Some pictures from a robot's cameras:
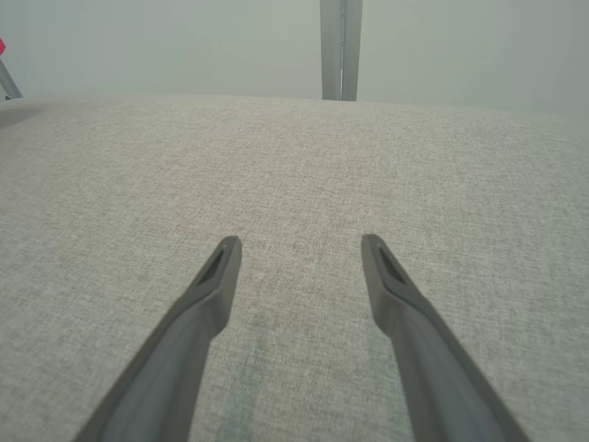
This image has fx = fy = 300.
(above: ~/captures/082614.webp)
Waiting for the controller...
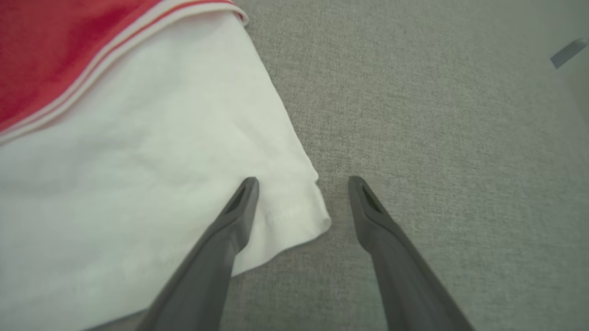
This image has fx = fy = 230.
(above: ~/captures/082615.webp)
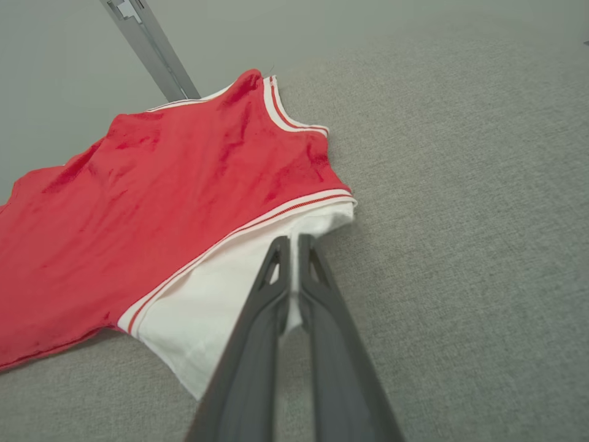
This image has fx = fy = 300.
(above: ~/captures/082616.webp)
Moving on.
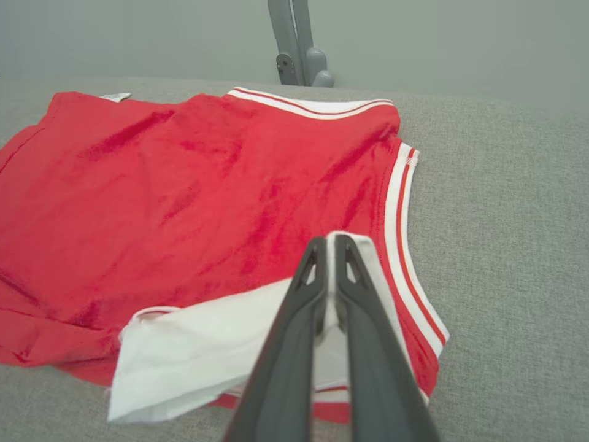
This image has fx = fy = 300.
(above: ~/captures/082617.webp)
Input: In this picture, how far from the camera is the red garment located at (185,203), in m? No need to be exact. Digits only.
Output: 0.24
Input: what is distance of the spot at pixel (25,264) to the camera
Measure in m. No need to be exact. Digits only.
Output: 0.25
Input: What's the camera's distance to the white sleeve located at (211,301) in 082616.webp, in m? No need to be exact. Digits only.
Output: 0.15
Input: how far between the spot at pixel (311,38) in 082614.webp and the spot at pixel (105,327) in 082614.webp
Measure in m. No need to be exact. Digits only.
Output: 0.60
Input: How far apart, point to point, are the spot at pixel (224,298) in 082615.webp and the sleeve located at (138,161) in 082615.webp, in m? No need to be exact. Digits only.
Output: 0.06
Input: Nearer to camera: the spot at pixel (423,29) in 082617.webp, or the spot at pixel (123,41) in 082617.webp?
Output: spot at pixel (423,29) in 082617.webp
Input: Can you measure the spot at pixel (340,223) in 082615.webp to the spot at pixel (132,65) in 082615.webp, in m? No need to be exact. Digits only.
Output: 0.11
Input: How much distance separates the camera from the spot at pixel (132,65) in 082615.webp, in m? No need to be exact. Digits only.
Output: 0.09
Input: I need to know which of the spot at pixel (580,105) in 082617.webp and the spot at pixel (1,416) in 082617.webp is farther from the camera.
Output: spot at pixel (580,105) in 082617.webp
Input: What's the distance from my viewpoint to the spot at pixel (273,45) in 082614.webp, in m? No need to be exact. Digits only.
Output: 0.59
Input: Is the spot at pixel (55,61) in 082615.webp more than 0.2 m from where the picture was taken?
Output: no
